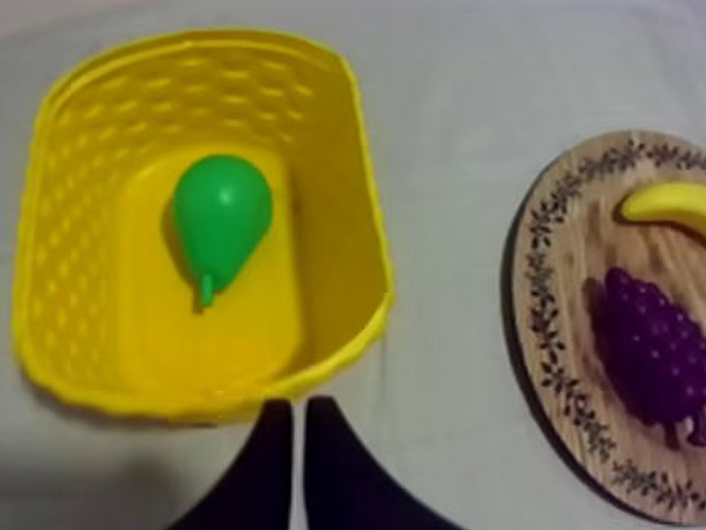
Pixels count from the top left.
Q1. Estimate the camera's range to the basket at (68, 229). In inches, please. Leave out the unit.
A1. 13.7

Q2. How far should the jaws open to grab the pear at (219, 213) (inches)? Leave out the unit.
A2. 2.4

